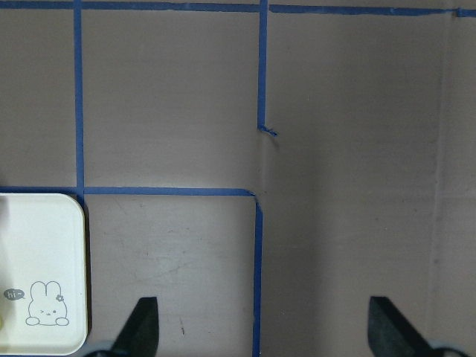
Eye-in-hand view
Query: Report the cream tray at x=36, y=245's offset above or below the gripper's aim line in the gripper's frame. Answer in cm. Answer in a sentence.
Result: The up/down offset of the cream tray at x=36, y=245 from the tool axis, in the end effector's frame, is 6.4 centimeters down.
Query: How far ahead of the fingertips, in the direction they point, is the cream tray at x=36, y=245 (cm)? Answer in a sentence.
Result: Projected onto the approach axis, the distance from the fingertips to the cream tray at x=36, y=245 comes to 29.9 centimeters.
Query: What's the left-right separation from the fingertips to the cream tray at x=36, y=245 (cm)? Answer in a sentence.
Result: The side-to-side move that centers the gripper on the cream tray at x=36, y=245 is 28.7 centimeters to the left.
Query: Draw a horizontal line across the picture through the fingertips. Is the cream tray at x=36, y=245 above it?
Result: Yes.
